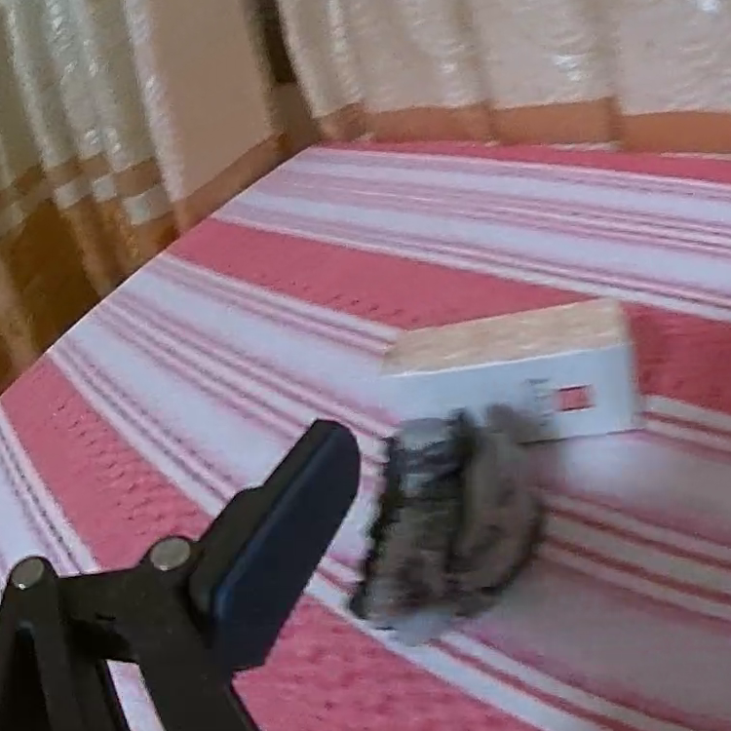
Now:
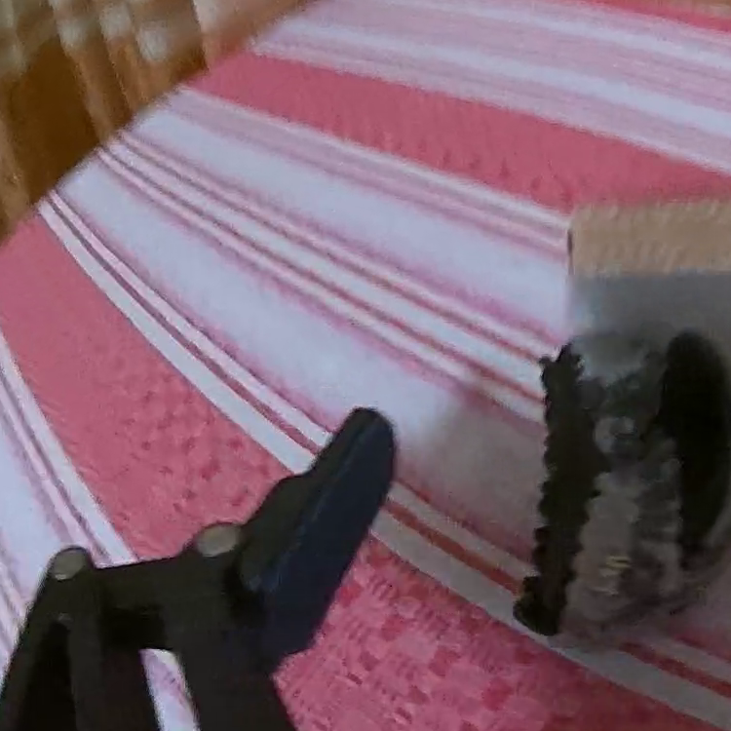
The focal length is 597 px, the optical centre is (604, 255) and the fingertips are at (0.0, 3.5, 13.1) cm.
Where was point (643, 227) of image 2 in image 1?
[447, 339]
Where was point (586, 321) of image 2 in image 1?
[413, 410]
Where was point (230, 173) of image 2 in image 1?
[193, 321]
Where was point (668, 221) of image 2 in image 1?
[466, 333]
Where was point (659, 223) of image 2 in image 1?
[459, 335]
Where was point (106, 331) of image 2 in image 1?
[103, 441]
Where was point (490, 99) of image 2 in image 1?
[390, 251]
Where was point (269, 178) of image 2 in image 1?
[222, 324]
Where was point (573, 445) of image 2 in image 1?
[391, 491]
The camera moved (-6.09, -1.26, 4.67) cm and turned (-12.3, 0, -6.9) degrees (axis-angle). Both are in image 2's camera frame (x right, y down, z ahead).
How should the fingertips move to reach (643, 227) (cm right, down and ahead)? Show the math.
Same point in image 1: (447, 339)
Lens distortion: small
Without the rotation = (447, 339) rotated by (12.3, 0, 6.9) degrees = (446, 191)
Parallax in x = 446 − 643 = -197 px
Pixels from centre = 446 − 604 = -158 px
Depth = (focal length × move right − pixels from centre × move ahead) / parallax = (597 × (-6.09) − (-158) × 4.67) / (-197) = (-3635.73 − (-737.86)) / (-197) = -2897.87 / (-197) = 14.7 cm
Right of the camera = (x − centre x) × depth / focal length = (643 − 604) × 14.7 / 597 = 1.0 cm
Down from the camera = (y − centre y) × depth / focal length = (227 − 255) × 14.7 / 597 = -0.7 cm
From the fingertips = (right, down, depth) − fingertips = (1.0, -0.7, 14.7) − (0.0, 3.5, 13.1) = (1.0, -4.2, 1.6) cm
Between the fingers? no
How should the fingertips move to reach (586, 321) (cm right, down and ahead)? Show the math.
Same point in image 1: (413, 410)
Lens distortion: too large to triangulate
Depth ≈ 13.7 cm
Right of the camera = (x − centre x) × depth / focal length = (586 − 604) × 13.7 / 597 = -0.4 cm
Down from the camera = (y − centre y) × depth / focal length = (321 − 255) × 13.7 / 597 = 1.5 cm
From the fingertips = (right, down, depth) − fingertips = (-0.4, 1.5, 13.7) − (0.0, 3.5, 13.1) = (-0.4, -2.0, 0.6) cm
Between the fingers? maybe
